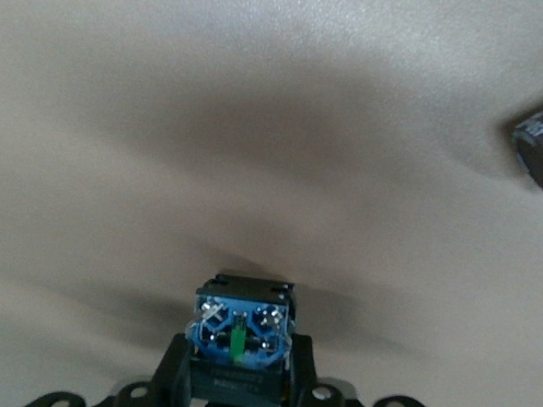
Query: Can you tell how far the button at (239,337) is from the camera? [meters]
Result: Depth: 0.147 meters.
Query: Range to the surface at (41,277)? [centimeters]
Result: Approximately 18.1 centimeters.
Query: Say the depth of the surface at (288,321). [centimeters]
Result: Around 15.0 centimeters.
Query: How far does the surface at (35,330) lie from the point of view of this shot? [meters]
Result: Roughly 0.190 meters from the viewpoint.
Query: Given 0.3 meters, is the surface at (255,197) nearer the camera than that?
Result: yep
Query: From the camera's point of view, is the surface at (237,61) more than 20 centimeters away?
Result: nope
